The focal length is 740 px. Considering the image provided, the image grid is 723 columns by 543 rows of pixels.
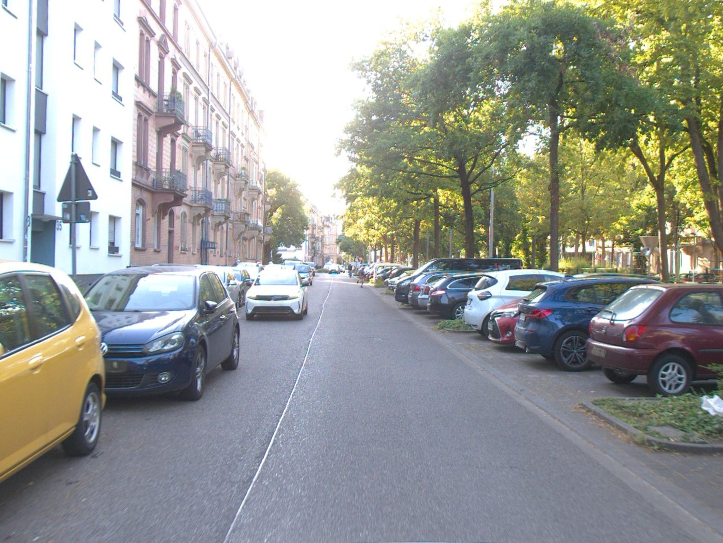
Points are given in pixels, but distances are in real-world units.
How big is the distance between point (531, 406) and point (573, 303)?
11.3ft

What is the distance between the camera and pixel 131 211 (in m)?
32.8

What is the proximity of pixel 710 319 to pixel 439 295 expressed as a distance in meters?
12.7

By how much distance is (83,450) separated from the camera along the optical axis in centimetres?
598

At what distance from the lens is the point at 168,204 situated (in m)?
37.4

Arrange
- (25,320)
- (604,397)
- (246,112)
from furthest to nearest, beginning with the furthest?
1. (246,112)
2. (604,397)
3. (25,320)

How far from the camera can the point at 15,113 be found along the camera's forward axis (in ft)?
69.4

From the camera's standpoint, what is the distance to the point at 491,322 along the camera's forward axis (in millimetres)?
15287

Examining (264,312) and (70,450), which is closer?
(70,450)

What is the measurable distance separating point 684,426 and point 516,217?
185 ft

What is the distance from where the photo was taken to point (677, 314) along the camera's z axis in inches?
417

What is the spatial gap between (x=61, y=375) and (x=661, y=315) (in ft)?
22.9

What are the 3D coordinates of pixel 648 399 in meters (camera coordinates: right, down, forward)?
(3.41, 1.45, 8.69)

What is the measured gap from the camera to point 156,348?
8.13 m

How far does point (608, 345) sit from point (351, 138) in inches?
958

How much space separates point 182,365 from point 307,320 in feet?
47.6

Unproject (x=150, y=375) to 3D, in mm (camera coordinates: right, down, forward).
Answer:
(-2190, 1032, 7877)

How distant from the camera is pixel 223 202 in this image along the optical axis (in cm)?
5478

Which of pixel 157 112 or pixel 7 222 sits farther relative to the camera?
pixel 157 112

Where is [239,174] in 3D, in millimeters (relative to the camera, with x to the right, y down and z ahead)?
(-11066, -8429, 68254)

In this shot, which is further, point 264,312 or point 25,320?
point 264,312

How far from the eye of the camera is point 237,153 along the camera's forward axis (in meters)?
67.4

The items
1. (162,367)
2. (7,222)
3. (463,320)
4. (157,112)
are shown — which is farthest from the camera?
(157,112)
